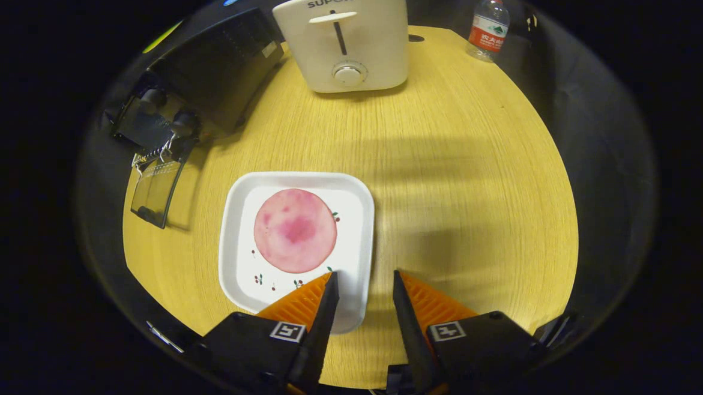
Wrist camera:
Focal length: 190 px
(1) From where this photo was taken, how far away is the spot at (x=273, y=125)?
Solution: 20.6 centimeters
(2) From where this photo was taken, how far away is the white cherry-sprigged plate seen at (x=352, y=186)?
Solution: 15.2 centimeters
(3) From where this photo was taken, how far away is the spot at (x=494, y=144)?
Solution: 15.0 centimeters
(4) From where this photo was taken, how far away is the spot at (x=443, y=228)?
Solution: 13.4 centimeters
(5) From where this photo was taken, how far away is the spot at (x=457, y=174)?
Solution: 14.6 centimeters
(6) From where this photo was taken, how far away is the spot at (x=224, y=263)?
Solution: 14.6 centimeters
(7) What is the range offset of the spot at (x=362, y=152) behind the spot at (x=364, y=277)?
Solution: 4.4 centimeters
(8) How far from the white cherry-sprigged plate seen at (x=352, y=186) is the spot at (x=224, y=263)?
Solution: 15.0 centimeters
